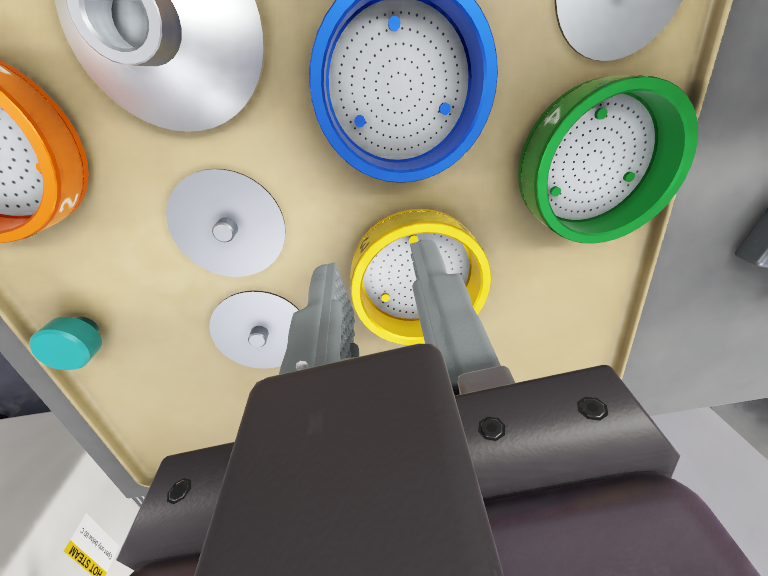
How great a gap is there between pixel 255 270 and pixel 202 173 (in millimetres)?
67

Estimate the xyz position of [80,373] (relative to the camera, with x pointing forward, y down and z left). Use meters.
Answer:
(0.277, 0.065, 0.232)

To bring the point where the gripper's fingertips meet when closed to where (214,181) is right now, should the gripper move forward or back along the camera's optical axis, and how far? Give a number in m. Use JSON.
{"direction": "forward", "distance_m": 0.055}

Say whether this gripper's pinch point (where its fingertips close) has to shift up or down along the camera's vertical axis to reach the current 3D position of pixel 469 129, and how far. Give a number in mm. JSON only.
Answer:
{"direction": "up", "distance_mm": 77}

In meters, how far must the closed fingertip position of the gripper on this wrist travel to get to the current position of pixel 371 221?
0.088

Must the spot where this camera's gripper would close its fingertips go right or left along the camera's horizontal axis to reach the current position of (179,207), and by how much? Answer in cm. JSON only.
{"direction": "left", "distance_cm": 12.2}

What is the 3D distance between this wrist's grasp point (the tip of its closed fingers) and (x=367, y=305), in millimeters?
90

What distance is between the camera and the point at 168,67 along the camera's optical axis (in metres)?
0.160

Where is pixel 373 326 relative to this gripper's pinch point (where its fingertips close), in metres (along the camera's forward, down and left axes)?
(0.083, 0.030, 0.005)

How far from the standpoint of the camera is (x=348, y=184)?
0.223 meters

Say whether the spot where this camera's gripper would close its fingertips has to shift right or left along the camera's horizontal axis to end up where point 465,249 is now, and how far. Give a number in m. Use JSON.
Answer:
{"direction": "right", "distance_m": 0.056}

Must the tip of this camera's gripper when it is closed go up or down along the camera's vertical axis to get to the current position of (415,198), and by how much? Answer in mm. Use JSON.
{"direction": "up", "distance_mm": 53}

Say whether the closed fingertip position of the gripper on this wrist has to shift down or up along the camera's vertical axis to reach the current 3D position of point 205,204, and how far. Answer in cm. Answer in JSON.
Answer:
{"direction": "up", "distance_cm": 4.7}

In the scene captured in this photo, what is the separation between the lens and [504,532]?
51 mm

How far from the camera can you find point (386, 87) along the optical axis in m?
0.191

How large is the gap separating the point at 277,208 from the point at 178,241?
0.222 feet

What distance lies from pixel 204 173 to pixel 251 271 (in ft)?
0.219

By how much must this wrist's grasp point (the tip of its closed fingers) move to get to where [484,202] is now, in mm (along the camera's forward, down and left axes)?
(79, -52, -68)

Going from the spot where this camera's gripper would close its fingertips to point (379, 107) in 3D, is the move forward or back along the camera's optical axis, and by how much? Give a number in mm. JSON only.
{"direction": "forward", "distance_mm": 37}

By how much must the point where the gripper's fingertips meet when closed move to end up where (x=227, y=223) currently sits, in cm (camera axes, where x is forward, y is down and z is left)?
(6.0, -3.5, 9.3)
